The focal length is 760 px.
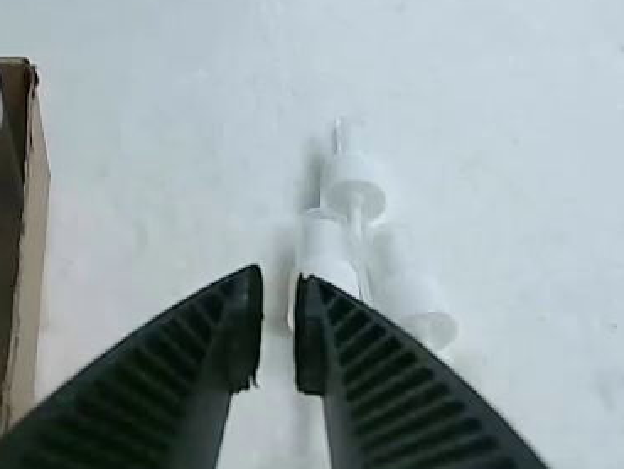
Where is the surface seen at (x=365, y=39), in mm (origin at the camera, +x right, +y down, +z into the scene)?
(26, -97, 371)

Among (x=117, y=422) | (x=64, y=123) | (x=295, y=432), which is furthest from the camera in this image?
(x=64, y=123)

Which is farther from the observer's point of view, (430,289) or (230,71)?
(230,71)

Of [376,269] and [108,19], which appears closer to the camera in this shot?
[376,269]

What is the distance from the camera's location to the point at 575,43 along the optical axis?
39.0 centimetres

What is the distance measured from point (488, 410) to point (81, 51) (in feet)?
0.952

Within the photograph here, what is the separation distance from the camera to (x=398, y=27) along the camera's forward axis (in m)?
0.381

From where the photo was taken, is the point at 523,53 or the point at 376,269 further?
the point at 523,53

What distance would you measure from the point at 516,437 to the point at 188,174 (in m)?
0.218

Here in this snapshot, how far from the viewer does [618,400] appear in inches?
9.85

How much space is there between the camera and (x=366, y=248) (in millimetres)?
266

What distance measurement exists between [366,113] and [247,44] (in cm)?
7.1

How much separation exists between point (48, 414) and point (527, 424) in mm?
177

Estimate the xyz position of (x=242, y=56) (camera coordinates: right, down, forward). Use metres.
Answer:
(-0.033, -0.083, 0.351)

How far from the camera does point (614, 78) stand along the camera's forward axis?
1.226 feet

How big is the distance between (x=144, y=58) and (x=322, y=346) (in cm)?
25.2

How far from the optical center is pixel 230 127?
0.316 m

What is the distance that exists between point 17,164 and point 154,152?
67 mm

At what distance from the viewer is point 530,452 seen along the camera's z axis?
9.2 centimetres

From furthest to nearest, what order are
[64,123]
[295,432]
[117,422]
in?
[64,123], [295,432], [117,422]

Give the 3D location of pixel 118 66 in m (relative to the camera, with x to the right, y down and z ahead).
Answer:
(-0.086, -0.075, 0.336)

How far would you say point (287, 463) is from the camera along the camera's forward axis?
22.4 centimetres

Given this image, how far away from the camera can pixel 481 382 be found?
0.815 ft
